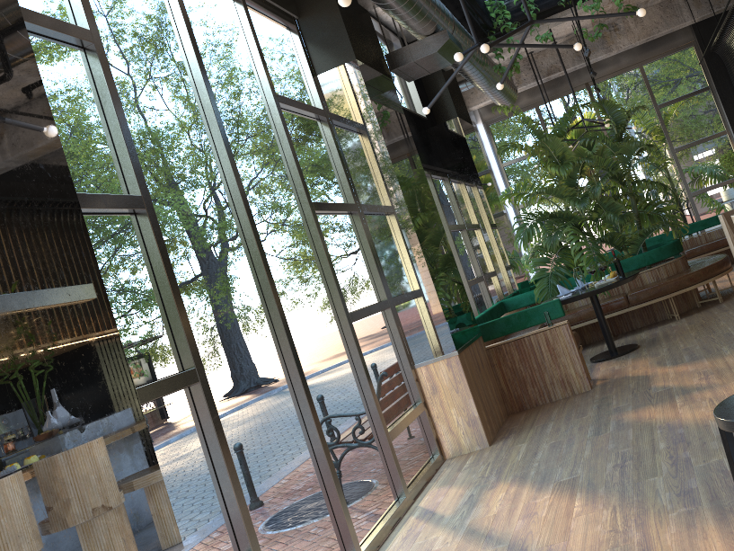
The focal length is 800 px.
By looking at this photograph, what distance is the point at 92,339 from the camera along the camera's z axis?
2524 millimetres

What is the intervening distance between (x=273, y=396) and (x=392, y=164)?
2.64 meters

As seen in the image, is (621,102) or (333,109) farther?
(621,102)

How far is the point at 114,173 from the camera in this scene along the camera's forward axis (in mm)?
3666

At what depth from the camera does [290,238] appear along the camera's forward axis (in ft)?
17.1

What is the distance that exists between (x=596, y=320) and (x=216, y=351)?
20.6 ft

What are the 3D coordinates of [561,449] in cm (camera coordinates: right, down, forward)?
(132, 118, 543)

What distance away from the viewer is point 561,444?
18.2ft

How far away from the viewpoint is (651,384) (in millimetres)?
6351

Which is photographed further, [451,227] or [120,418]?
[451,227]

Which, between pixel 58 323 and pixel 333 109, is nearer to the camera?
pixel 58 323

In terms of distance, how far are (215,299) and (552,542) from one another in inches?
79.8

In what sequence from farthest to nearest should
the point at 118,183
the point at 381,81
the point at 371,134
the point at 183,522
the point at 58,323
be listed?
1. the point at 381,81
2. the point at 371,134
3. the point at 118,183
4. the point at 183,522
5. the point at 58,323

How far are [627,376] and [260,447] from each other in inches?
161

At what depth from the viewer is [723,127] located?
42.7 feet

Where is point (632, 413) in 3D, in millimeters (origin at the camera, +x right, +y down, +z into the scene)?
(1894, 988, 5661)

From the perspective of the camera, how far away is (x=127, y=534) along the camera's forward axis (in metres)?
2.41

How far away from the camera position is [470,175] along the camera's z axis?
10.2 metres

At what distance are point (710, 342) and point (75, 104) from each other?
230 inches

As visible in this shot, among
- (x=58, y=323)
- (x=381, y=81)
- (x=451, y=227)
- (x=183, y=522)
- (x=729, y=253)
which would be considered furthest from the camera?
(x=729, y=253)

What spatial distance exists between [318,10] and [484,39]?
390 centimetres

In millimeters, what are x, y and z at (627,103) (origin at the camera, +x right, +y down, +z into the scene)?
(4563, -3000, 13483)

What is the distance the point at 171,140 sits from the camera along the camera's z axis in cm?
421
